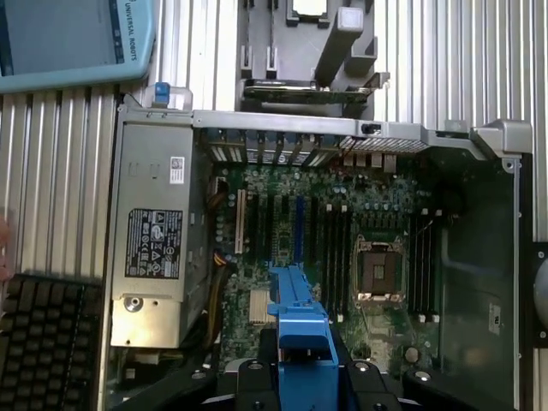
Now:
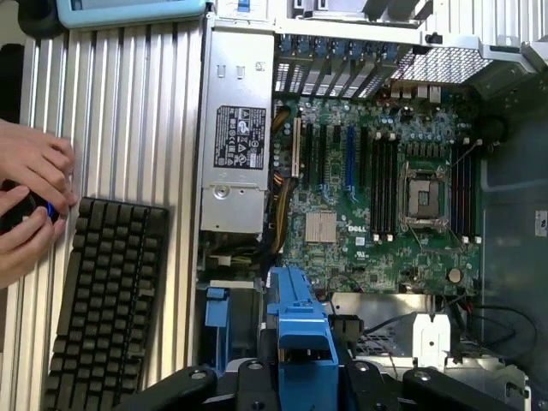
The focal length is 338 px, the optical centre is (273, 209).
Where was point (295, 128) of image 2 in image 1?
[239, 201]
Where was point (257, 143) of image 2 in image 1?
[172, 250]
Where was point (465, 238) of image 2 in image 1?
[421, 317]
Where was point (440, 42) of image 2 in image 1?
[379, 131]
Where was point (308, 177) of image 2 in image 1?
[254, 251]
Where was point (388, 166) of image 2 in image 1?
[340, 239]
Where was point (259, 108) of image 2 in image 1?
[175, 210]
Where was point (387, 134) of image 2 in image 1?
[339, 206]
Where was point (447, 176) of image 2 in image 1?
[405, 248]
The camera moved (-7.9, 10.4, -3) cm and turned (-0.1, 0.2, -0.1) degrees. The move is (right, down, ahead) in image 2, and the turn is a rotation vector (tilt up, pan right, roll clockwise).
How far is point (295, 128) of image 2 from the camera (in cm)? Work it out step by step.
Match in image 1: (239, 201)
Lens distortion: small
With the camera's turn undone = (239, 201) rotated by (0.1, -0.2, 0.1) degrees = (238, 200)
Parallax in y = 200 - 128 = 72 px
Pixels from centre = 200 - 209 = -9 px
Depth = (focal length * move down - pixels from centre * move ahead) / parallax = (338 * 10.4 - (-9) * (-3)) / 72 = (3515.2 - 27) / 72 = 3488.2 / 72 = 48.4 cm
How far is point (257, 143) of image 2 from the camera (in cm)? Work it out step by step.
Match in image 1: (172, 250)
Lens distortion: small
With the camera's turn undone = (172, 250) rotated by (0.1, -0.2, 0.1) degrees = (171, 249)
Parallax in y = 249 - 143 = 106 px
Pixels from centre = 249 - 209 = 40 px
Depth = (focal length * move down - pixels from centre * move ahead) / parallax = (338 * 10.4 - 40 * (-3)) / 106 = (3515.2 - (-120)) / 106 = 3635.2 / 106 = 34.3 cm
